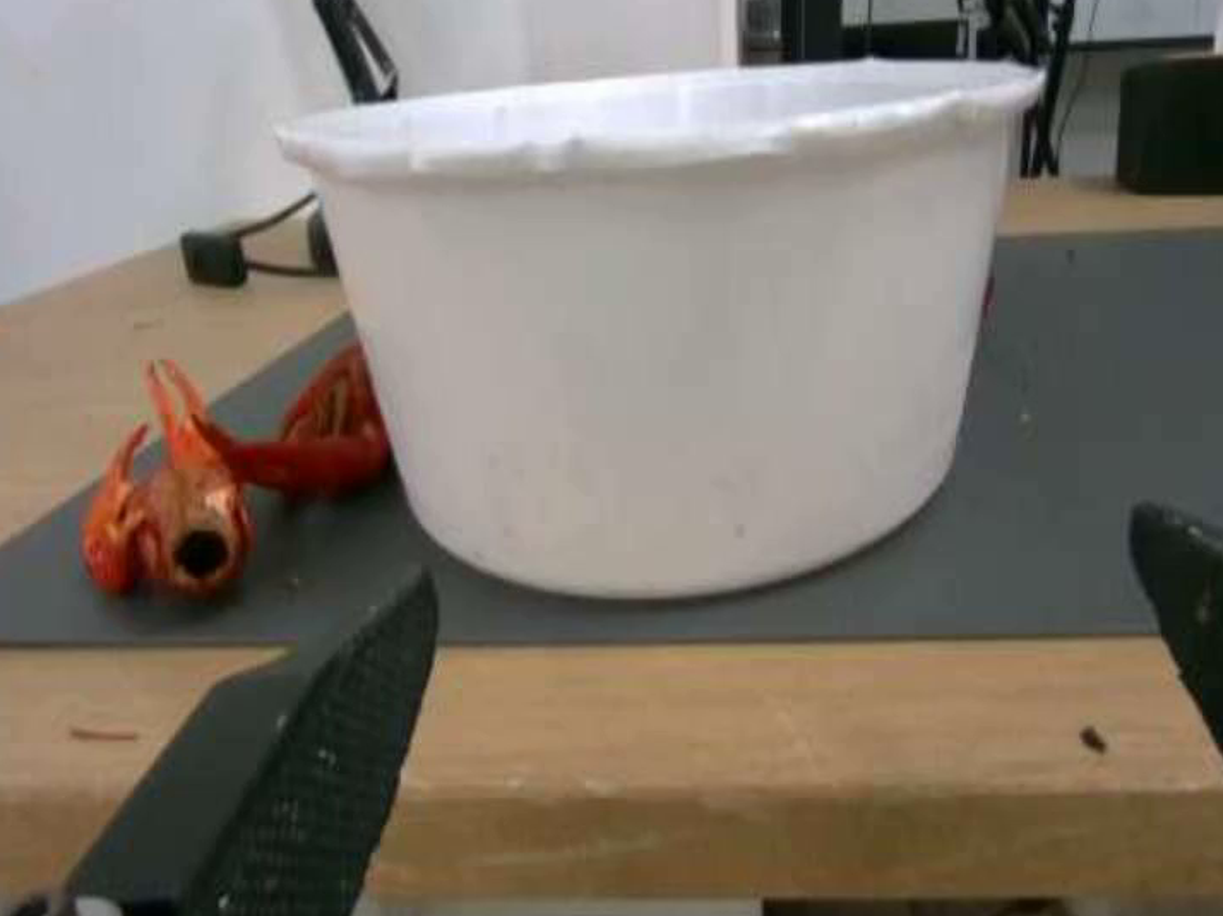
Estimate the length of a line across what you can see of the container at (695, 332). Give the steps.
Real size ≈ 16.3 cm
Edge pixels: (369, 362), (980, 307)
Size in the image = √((980 − 369)² + (362 − 307)²) = 613 px
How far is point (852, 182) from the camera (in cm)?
17.4
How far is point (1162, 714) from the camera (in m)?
0.17
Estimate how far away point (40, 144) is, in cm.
79.3
